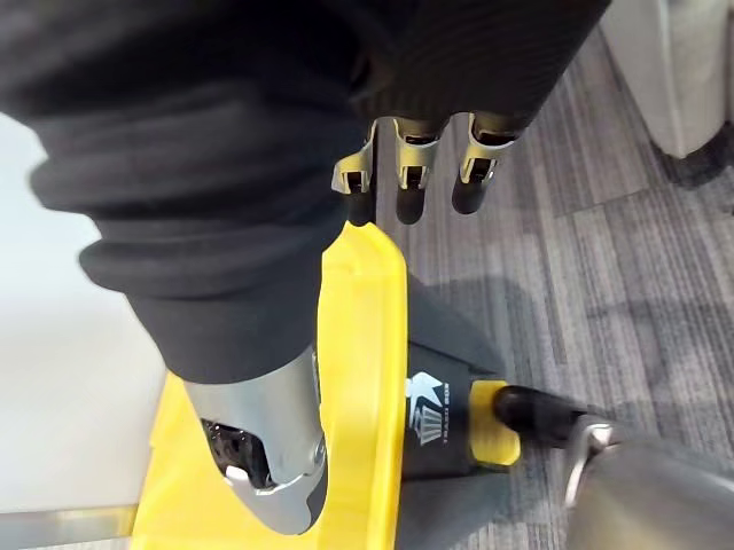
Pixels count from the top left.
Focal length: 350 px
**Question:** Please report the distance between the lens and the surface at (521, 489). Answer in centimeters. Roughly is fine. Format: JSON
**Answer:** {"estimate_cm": 53}

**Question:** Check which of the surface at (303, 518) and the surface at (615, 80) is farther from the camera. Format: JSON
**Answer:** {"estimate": "surface at (615, 80)"}

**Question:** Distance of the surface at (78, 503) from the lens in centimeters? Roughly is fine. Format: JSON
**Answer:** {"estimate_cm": 37}

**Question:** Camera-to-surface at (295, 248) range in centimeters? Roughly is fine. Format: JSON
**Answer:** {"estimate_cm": 6}

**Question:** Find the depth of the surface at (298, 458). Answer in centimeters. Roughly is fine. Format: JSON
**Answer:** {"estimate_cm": 8}

